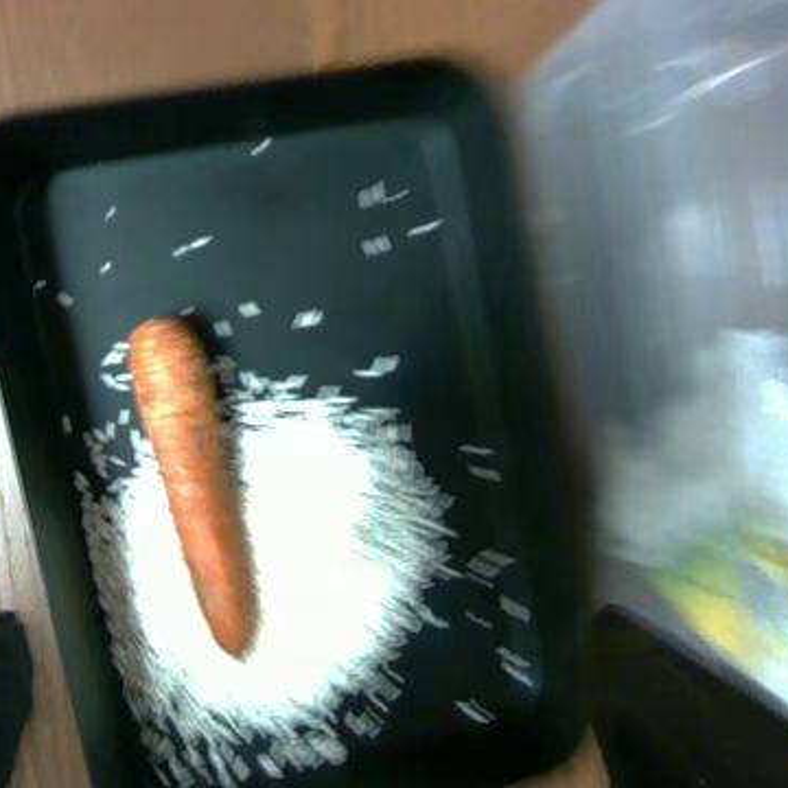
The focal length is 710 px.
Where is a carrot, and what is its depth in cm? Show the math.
Position in the image: (174, 386)
Endpoints: (160, 319), (228, 651)
Span in pixels = sqrt((228 - 160)^2 + (651 - 319)^2) = 339 px
Physical span: about 12.7 cm
Depth = focal length * physical span / span in pixels = 710 * 12.7 / 339 = 26.6 cm
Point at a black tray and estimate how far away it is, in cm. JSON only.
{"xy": [174, 160], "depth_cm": 26.8}
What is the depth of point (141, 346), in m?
0.249
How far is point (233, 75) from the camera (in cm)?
27.4
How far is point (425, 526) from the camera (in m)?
0.294
